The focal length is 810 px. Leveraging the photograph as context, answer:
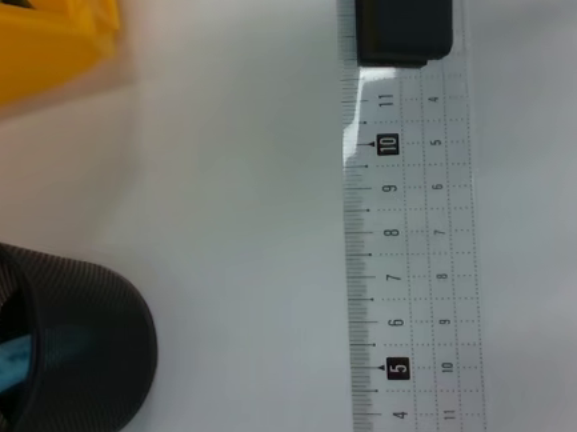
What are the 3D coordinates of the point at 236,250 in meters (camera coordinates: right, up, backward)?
(-0.022, -0.015, -0.347)

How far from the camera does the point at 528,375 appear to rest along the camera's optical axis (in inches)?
12.26

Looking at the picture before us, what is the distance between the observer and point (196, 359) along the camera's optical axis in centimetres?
34.2

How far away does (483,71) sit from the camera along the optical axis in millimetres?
336

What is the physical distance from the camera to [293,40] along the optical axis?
35.8cm

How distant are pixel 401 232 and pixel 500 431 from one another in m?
0.12

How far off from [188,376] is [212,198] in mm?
77

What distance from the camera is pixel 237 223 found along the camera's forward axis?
0.35 meters

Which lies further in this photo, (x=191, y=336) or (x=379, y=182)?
(x=191, y=336)

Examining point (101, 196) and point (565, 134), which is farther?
point (101, 196)

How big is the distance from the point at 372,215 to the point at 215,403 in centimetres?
14.0

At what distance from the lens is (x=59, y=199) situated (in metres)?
0.37

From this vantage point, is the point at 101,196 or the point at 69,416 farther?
the point at 101,196

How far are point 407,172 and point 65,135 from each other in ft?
0.66

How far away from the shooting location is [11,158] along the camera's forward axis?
38.1 cm

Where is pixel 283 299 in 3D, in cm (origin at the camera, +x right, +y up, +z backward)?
(-0.2, -3.4, -33.8)

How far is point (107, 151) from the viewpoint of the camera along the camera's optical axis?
36.9 cm

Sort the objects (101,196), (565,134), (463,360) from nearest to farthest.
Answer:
(463,360) → (565,134) → (101,196)

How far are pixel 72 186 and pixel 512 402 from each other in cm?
20.8

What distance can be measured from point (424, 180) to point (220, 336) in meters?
0.14

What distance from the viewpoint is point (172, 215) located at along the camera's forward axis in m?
0.36

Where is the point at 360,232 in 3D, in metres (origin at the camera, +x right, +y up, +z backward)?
(0.020, -0.005, -0.233)

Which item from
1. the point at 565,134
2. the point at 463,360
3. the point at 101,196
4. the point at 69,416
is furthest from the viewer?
the point at 101,196
